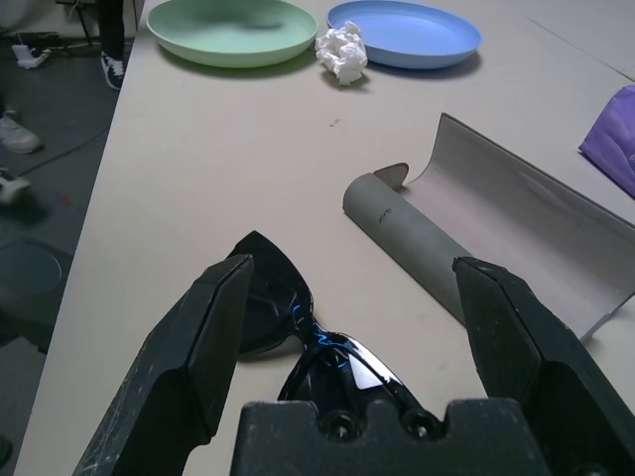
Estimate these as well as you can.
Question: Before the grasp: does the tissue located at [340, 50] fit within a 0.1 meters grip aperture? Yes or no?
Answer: Yes.

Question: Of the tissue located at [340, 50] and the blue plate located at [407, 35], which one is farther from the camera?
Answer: The blue plate.

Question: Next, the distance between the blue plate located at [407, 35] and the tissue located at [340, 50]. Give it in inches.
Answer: 6.6 inches.

